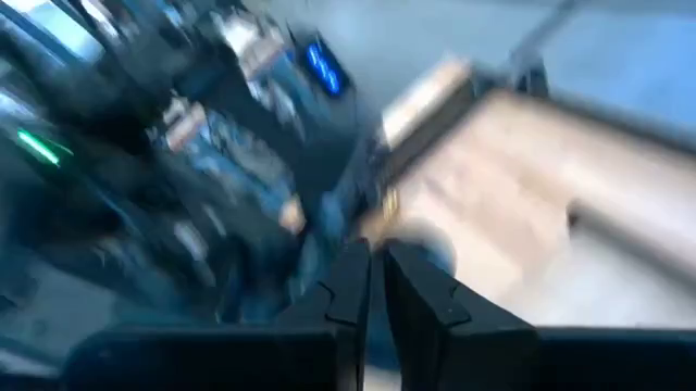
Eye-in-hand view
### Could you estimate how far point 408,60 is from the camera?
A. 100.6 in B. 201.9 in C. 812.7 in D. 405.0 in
A

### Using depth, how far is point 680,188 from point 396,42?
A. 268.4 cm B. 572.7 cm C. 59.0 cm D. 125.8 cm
A

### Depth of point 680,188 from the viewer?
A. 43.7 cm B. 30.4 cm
A

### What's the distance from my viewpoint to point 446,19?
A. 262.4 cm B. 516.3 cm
A

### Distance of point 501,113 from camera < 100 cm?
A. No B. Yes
B

